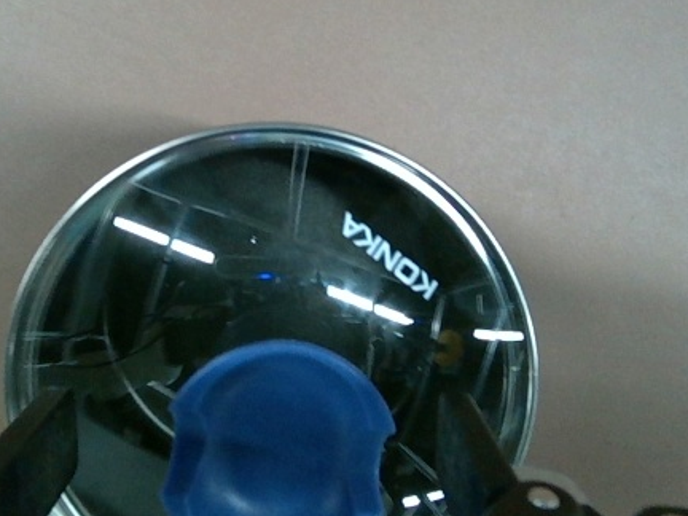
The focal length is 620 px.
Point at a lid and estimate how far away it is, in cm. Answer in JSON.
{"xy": [236, 236], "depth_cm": 19.2}
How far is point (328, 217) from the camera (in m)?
0.188
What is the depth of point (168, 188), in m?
0.191
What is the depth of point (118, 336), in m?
0.197
